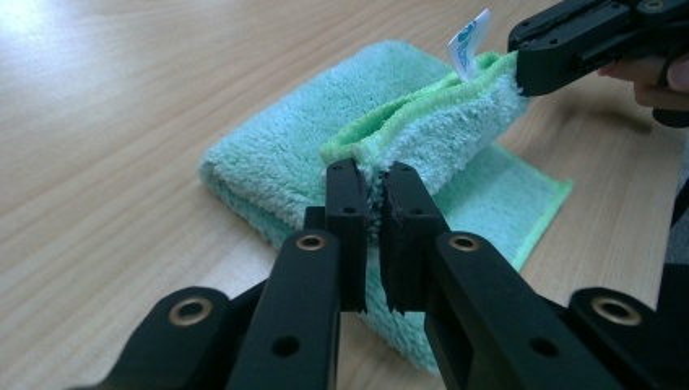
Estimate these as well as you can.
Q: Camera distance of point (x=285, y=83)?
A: 204 mm
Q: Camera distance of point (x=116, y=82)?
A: 186 mm
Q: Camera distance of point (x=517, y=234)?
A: 165 mm
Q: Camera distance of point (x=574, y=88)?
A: 245 mm
